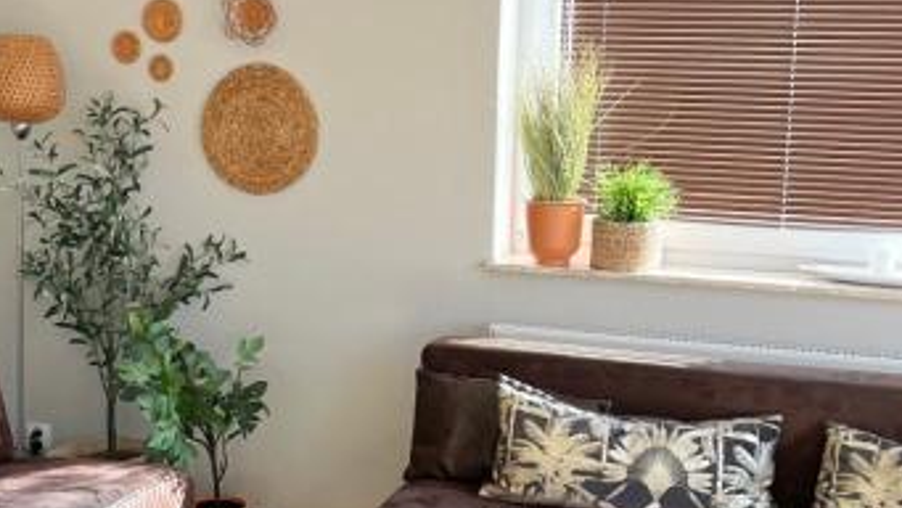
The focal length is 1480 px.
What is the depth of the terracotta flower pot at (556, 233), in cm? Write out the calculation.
Edges: (556, 200), (556, 268)
True span ~ 18.3 cm
Apparent span = 268 - 200 = 68 px
Depth = focal length * true span / apparent span = 1480 * 18.3 / 68 = 398.3 cm
